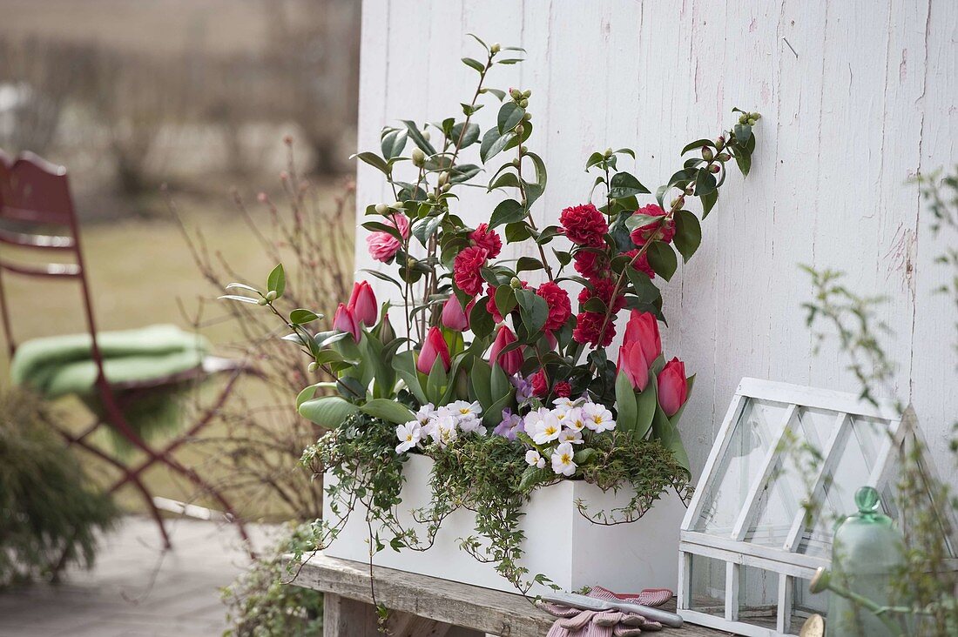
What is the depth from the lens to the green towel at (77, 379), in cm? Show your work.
Edge pixels: (17, 348), (180, 413)
Actual size across the line of sight ~ 34.2 cm
Apparent size = sqrt((180 - 17)**2 + (413 - 348)**2) = 175 px
Focal length ~ 3190 px
Depth = focal length * actual size / apparent size = 3190 * 34.2 / 175 = 623.4 cm
